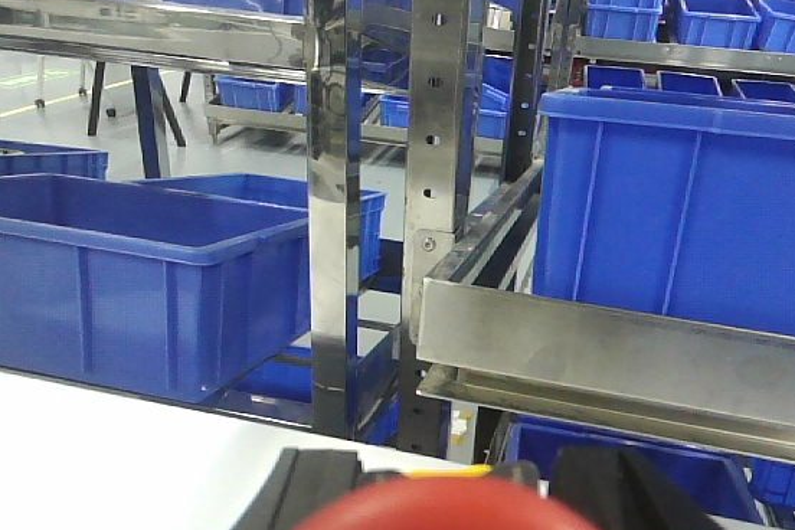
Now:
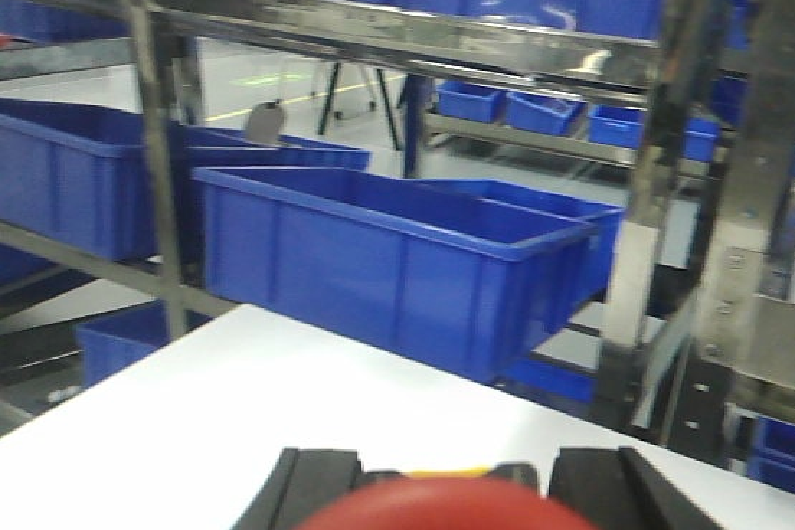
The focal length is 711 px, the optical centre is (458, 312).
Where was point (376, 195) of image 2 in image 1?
[91, 201]
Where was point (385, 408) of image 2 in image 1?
[52, 451]
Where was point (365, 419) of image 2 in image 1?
[23, 469]
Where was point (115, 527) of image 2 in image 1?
out of view
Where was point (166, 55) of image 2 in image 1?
out of view
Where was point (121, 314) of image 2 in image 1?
out of view
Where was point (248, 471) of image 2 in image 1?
out of view
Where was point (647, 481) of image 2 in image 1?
on the gripper
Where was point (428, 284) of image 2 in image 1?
[118, 300]
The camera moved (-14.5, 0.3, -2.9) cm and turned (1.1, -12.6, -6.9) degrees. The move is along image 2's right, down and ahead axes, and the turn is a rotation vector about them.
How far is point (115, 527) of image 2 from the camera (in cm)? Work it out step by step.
Match in image 1: out of view, so can't triangulate
Depth ≈ 54.1 cm
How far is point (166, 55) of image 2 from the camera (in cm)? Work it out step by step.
Match in image 1: out of view, so can't triangulate
Depth ≈ 91.2 cm
